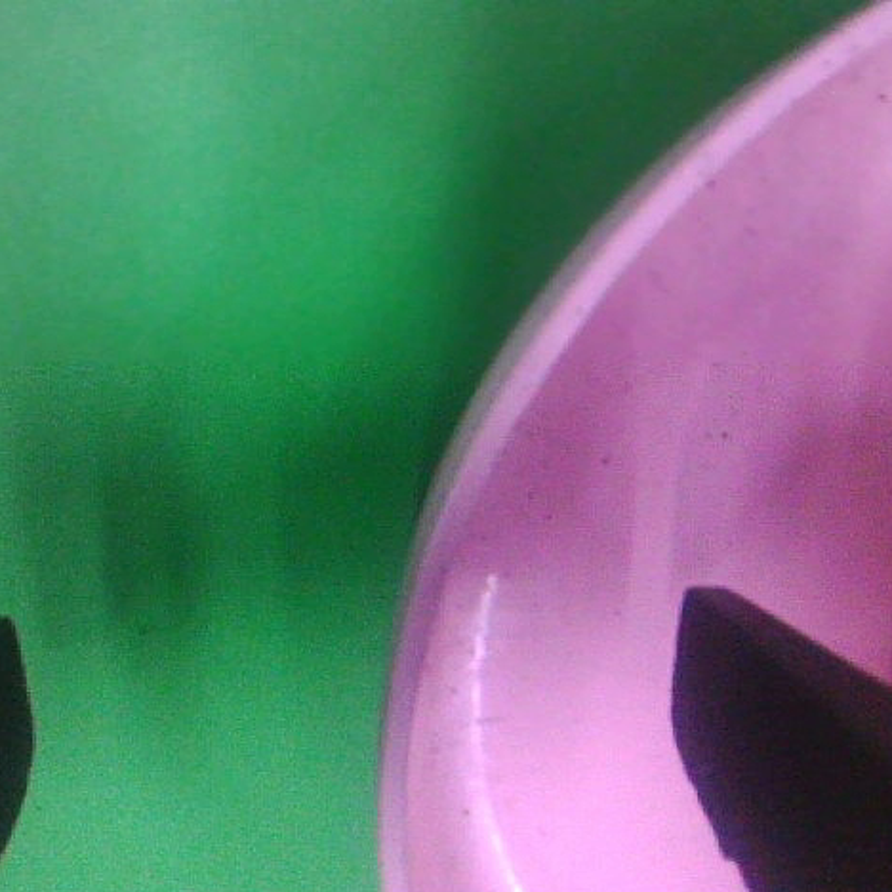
(1) depth of the pink plate located at (706, 410)
Solution: 12.7 centimeters
(2) In gripper terms, how much left/right and up/down until the tool tip points at the pink plate located at (706, 410)?
Solution: right 5.0 centimeters, then up 2.8 centimeters
